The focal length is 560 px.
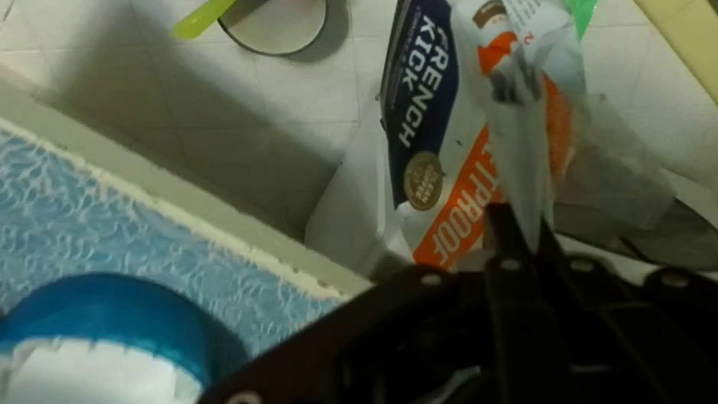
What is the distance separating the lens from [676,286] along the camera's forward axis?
0.11 metres

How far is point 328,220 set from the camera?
0.69 metres

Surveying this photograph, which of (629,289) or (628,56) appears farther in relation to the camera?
(628,56)

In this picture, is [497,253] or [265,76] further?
[265,76]

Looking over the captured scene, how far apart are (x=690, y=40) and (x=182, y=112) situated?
22.98 inches

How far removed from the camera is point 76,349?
0.28 meters

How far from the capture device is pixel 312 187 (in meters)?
0.75

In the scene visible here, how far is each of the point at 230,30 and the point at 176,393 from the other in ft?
1.04

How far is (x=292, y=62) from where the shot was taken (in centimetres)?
62.6

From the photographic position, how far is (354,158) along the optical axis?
2.213 ft

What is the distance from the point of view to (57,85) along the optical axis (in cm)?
65.4

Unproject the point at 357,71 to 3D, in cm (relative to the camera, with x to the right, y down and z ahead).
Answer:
(-0.2, -14.7, 63.0)

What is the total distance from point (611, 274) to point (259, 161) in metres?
0.63

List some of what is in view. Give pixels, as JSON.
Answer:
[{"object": "blue container", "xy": [106, 311]}, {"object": "bag", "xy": [442, 105]}]

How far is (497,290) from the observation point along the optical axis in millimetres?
115

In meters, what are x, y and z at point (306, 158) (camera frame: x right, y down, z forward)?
(-0.065, -0.056, 0.718)

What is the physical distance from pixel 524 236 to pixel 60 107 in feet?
2.14

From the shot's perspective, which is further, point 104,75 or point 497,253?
point 104,75
